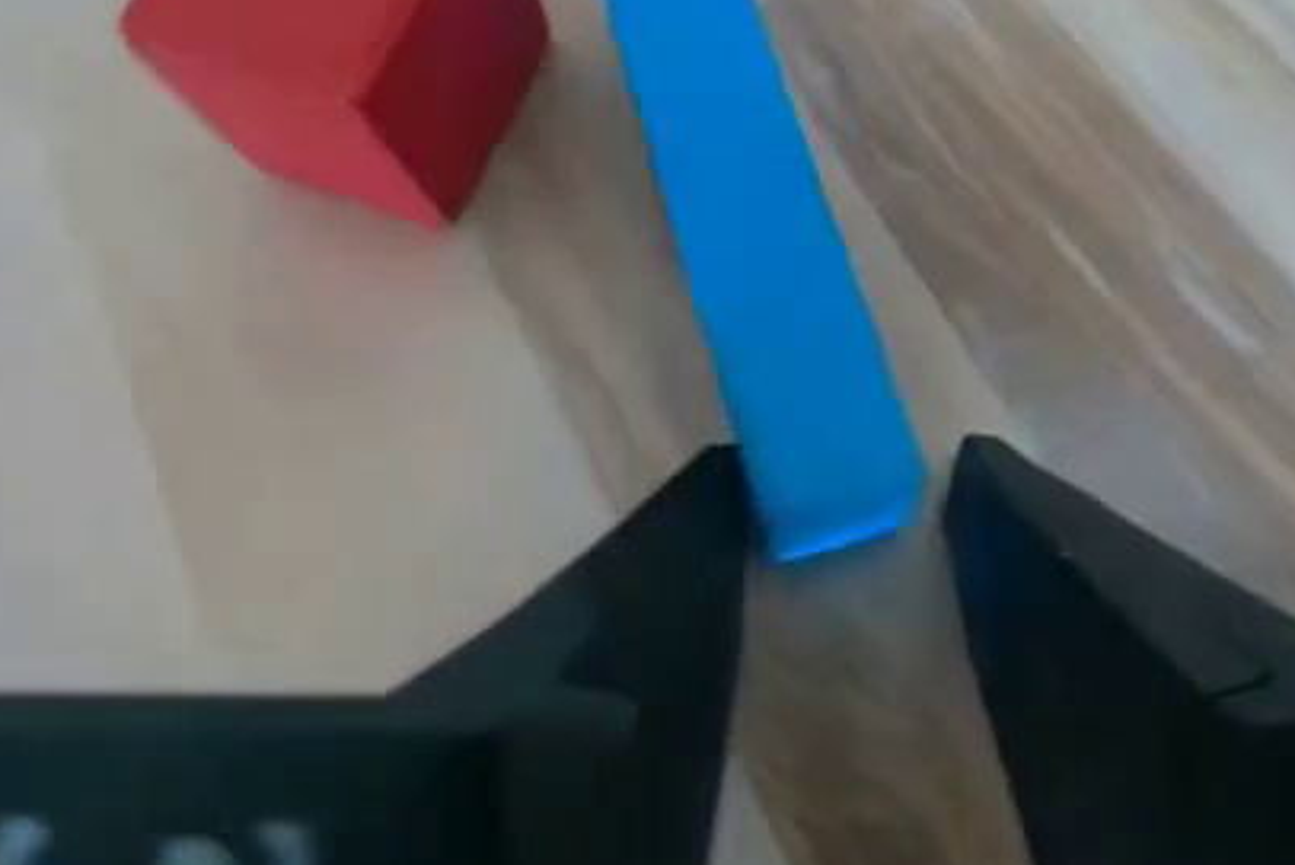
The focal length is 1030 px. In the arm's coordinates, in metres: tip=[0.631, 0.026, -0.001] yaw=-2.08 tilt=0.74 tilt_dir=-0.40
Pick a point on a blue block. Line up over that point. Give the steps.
Blue block: pixel (741, 311)
Spot straight below the gripper: (848, 495)
Gap right in the picture: about -0.008 m
Gap up in the picture: about 0.008 m
Picture right, in the arm's axes = (cos(yaw), sin(yaw)) = (cos(-2.08), sin(-2.08)) = (-0.487, -0.873)
Picture up, in the arm's axes = (-sin(yaw), cos(yaw)) = (0.873, -0.487)
Move = gap right * picture right + gap up * picture up = -0.008 * (-0.487, -0.873) + 0.008 * (0.873, -0.487) = (0.011, 0.003) m
New position = tip + move = (0.631, 0.026) + (0.011, 0.003) = (0.642, 0.029) m
Distance to move = sqrt(0.011^2 + 0.003^2) = 0.011 m
Lined up before moving (within 0.02 m)? 0.011 < 0.02, so yes
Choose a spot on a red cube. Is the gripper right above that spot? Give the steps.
Red cube: pixel (336, 7)
Spot straight below the gripper: (848, 495)
Gap right in the picture: about -0.043 m
Gap up in the picture: about 0.036 m
Picture right, in the arm's axes = (cos(yaw), sin(yaw)) = (cos(-2.08), sin(-2.08)) = (-0.487, -0.873)
Picture up, in the arm's axes = (-sin(yaw), cos(yaw)) = (0.873, -0.487)
Move = gap right * picture right + gap up * picture up = -0.043 * (-0.487, -0.873) + 0.036 * (0.873, -0.487) = (0.052, 0.020) m
New position = tip + move = (0.631, 0.026) + (0.052, 0.020) = (0.683, 0.046) m
Distance to move = sqrt(0.052^2 + 0.020^2) = 0.056 m
Lined up (within 0.02 m)? 0.056 >= 0.02, so no
